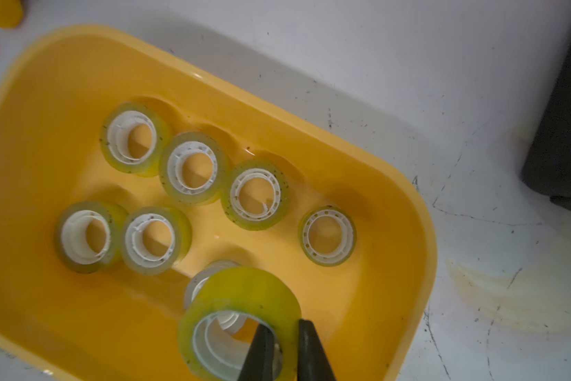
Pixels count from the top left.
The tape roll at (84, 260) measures five centimetres across.
